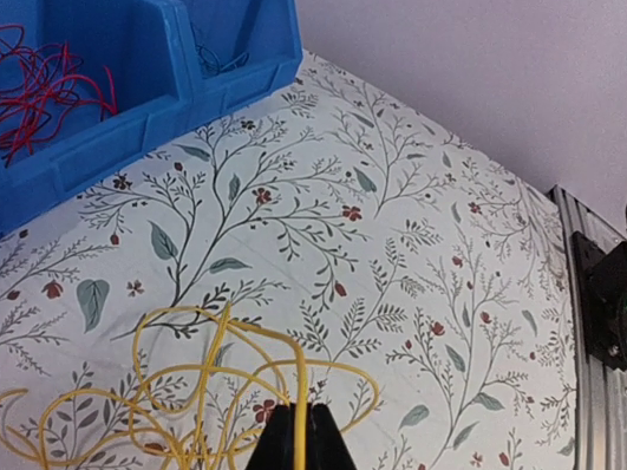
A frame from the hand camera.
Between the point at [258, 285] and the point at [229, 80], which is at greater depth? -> the point at [229, 80]
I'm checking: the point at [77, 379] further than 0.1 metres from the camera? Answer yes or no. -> yes
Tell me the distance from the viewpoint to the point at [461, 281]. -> 0.324 metres
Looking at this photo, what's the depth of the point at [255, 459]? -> 0.069 metres
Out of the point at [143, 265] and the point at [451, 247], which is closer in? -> the point at [143, 265]
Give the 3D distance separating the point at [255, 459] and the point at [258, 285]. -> 0.185 metres
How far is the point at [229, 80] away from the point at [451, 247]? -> 0.238 metres
